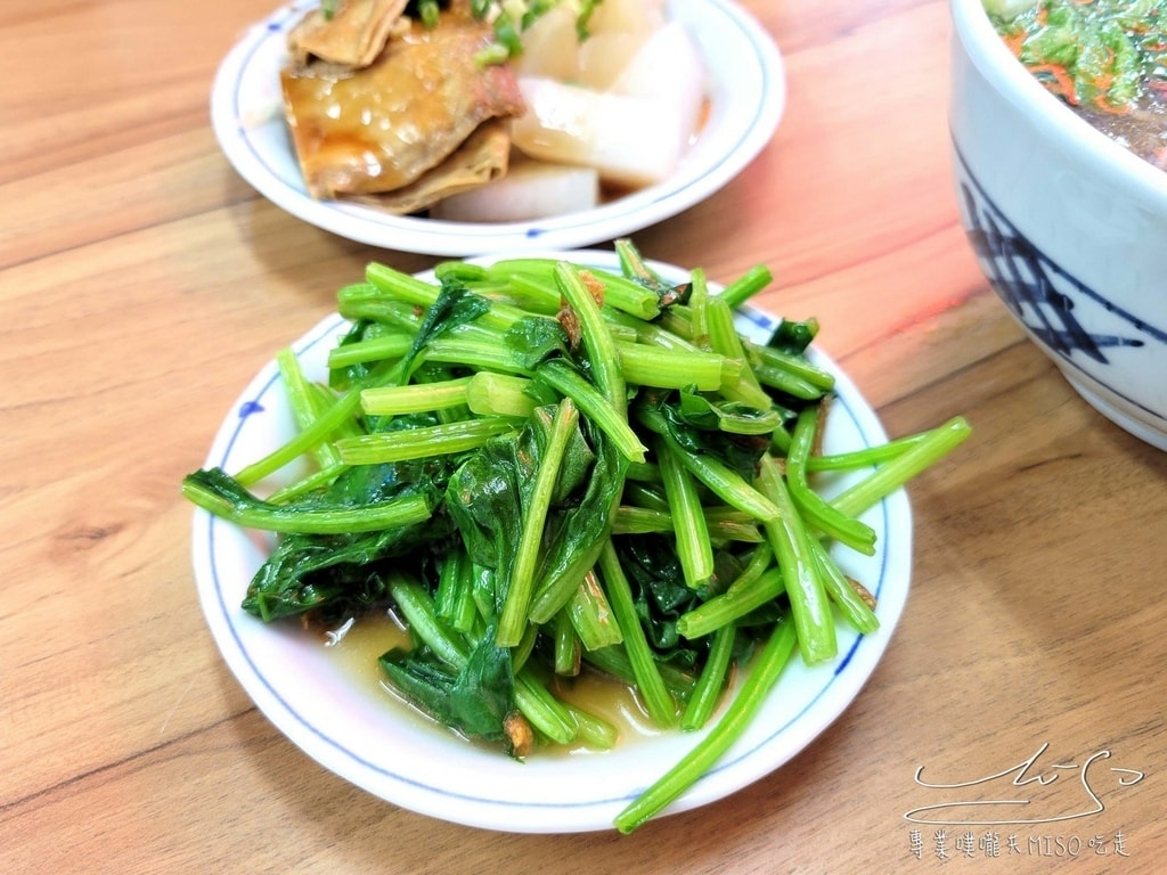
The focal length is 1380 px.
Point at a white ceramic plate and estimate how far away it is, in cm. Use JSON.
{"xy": [479, 771], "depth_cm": 27.2}
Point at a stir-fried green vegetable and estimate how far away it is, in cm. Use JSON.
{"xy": [569, 497], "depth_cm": 28.4}
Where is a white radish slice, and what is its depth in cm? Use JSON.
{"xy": [597, 131], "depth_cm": 42.7}
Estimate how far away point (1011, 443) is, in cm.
34.9
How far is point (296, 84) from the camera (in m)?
0.430
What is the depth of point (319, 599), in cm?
29.6
